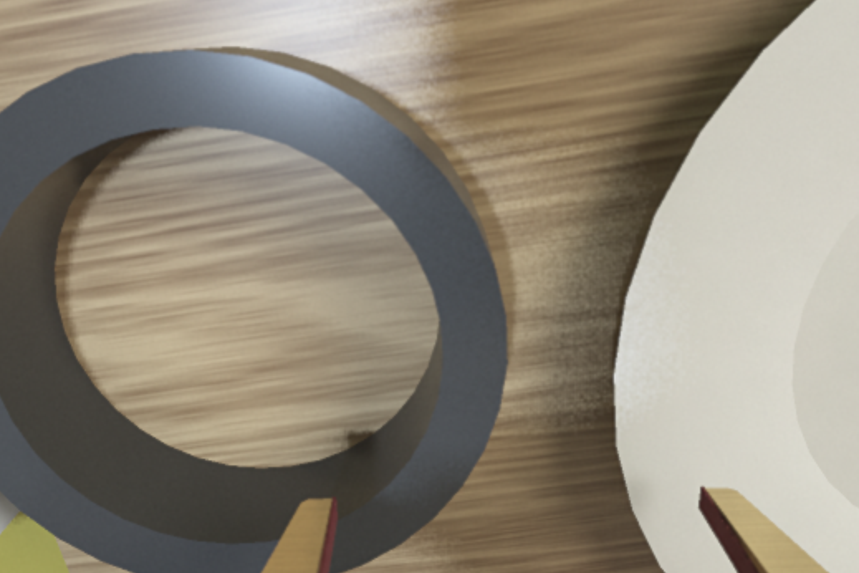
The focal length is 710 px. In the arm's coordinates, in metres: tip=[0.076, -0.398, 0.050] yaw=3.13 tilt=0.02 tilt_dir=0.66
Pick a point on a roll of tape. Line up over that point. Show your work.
Roll of tape: at (78, 434)
Going straight down, the gripper lands at: (503, 421)
Offset right in the picture ~ -0.082 m
Offset up in the picture ~ 0.008 m
Picture right, in the arm's axes = (cos(yaw), sin(yaw)) = (cos(3.13), sin(3.13)) = (-1.000, 0.012)
Picture up, in the arm's axes = (-sin(yaw), cos(yaw)) = (-0.012, -1.000)
Move = offset right * picture right + offset up * picture up = -0.082 * (-1.000, 0.012) + 0.008 * (-0.012, -1.000) = (0.082, -0.009) m
Goal = tip + move = (0.076, -0.398) + (0.082, -0.009) = (0.158, -0.407) m
Length of the move = sqrt(0.082**2 + (-0.009)**2) = 0.082 m
Lined up before moving (within 0.02 m)? 0.082 >= 0.02, so no
